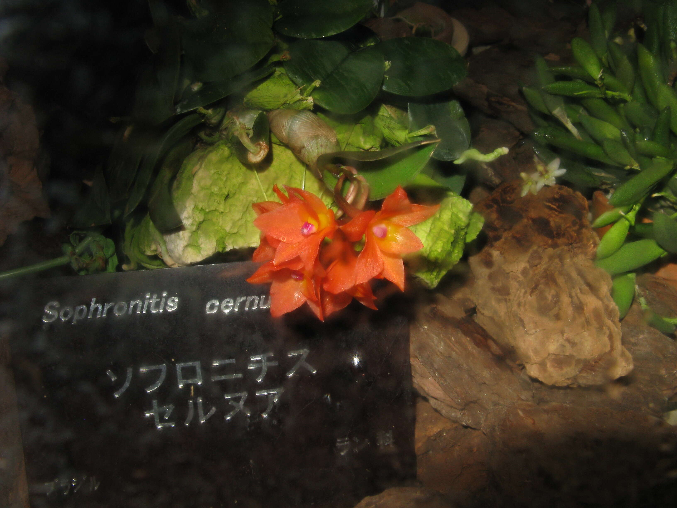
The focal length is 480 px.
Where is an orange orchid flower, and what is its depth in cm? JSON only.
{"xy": [388, 238], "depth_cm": 12.1}
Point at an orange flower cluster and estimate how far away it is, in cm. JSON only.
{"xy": [331, 250], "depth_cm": 13.0}
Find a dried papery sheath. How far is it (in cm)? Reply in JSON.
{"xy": [303, 134], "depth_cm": 14.4}
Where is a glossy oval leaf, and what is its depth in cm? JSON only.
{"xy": [381, 165], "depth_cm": 13.9}
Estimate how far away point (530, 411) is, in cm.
16.2
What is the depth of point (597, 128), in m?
0.176
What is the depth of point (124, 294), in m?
0.153
